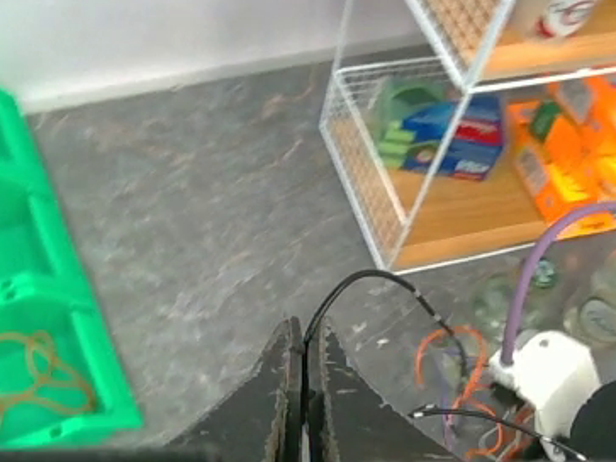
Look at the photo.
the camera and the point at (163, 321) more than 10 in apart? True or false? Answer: True.
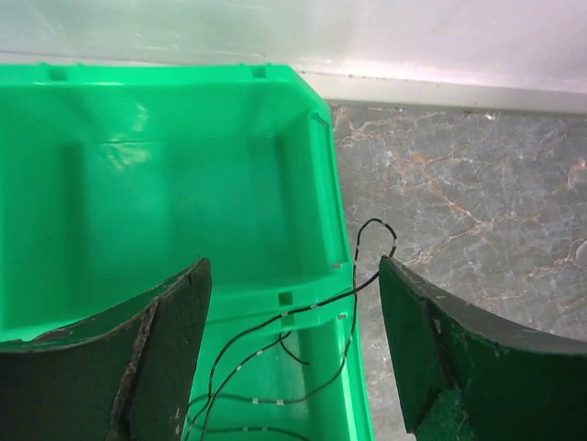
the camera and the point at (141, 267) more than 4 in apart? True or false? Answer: True.
